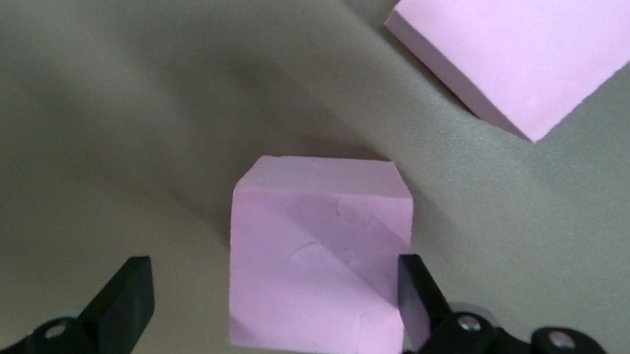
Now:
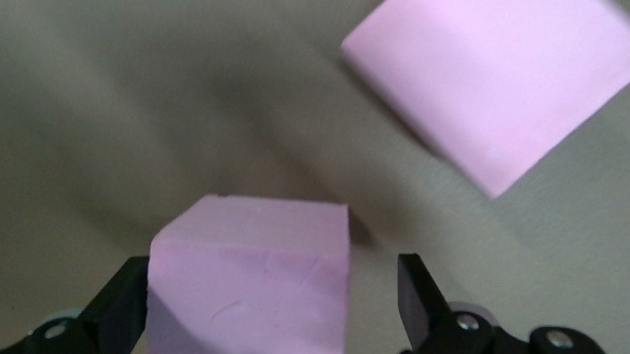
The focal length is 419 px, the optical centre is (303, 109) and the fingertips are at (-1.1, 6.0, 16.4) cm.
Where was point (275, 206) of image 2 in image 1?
[325, 164]
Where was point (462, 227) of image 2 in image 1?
[498, 178]
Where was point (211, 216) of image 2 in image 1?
[276, 171]
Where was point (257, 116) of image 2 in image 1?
[303, 82]
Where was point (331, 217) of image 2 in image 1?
[384, 171]
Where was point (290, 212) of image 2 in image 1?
[341, 167]
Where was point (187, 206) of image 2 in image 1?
[250, 165]
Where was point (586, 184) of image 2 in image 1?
[614, 135]
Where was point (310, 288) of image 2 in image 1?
[379, 227]
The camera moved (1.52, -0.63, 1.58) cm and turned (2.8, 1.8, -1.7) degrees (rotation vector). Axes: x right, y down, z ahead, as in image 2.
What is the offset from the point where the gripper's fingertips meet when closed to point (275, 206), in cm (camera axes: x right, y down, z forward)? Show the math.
Match in image 1: (325, 164)
Lens distortion: small
Without the rotation = (325, 164) rotated by (-2.8, -1.8, 1.7) degrees = (310, 185)
Parallax in x = 310 - 275 = 35 px
Pixels from centre = 310 - 303 = 7 px
Depth = (focal length * move right - pixels from centre * move ahead) / parallax = (419 * 1.52 - 7 * 1.58) / 35 = (636.88 - 11.06) / 35 = 625.82 / 35 = 17.9 cm
Right of the camera = (x - centre x) * depth / focal length = (275 - 303) * 17.9 / 419 = -1.2 cm
Down from the camera = (y - centre y) * depth / focal length = (206 - 109) * 17.9 / 419 = 4.1 cm
From the fingertips = (right, down, depth) - fingertips = (-1.2, 4.1, 17.9) - (-1.1, 6.0, 16.4) = (-0.1, -1.9, 1.5) cm
Between the fingers? no
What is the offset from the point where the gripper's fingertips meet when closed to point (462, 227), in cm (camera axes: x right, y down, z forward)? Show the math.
Match in image 1: (498, 178)
Lens distortion: small
Without the rotation = (498, 178) rotated by (-2.8, -1.8, 1.7) degrees = (482, 204)
Parallax in y = 204 - 227 = -23 px
Pixels from centre = 204 - 109 = 95 px
Depth = (focal length * move down - pixels from centre * move ahead) / parallax = (419 * (-0.63) - 95 * 1.58) / (-23) = (-263.97 - 150.1) / (-23) = -414.07 / (-23) = 18.0 cm
Right of the camera = (x - centre x) * depth / focal length = (462 - 303) * 18.0 / 419 = 6.8 cm
Down from the camera = (y - centre y) * depth / focal length = (227 - 109) * 18.0 / 419 = 5.1 cm
From the fingertips = (right, down, depth) - fingertips = (6.8, 5.1, 18.0) - (-1.1, 6.0, 16.4) = (7.9, -0.9, 1.6) cm
Between the fingers? no
